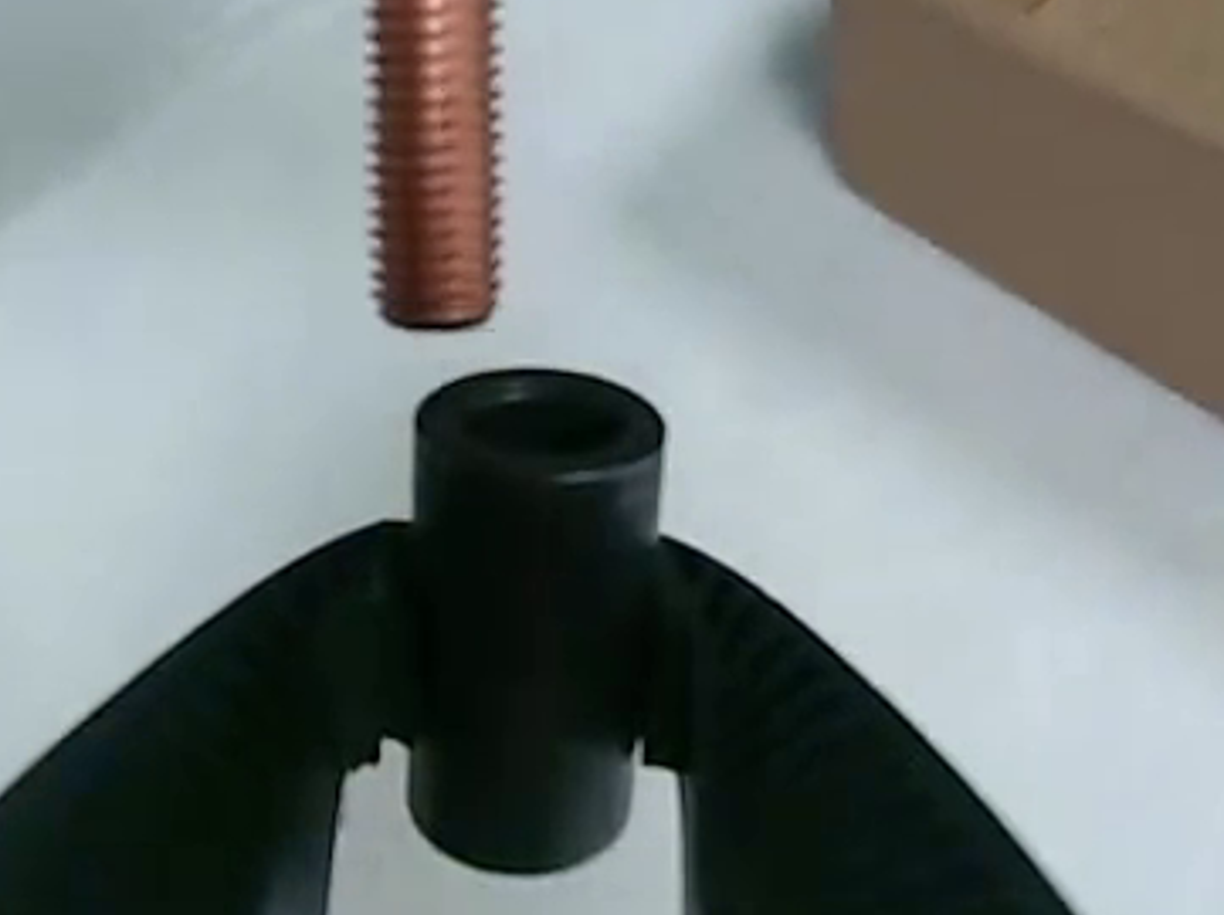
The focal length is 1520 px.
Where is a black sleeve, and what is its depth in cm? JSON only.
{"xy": [534, 615], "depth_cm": 12.7}
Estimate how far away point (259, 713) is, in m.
0.110
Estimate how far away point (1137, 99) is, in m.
0.239
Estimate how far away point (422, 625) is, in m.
0.134
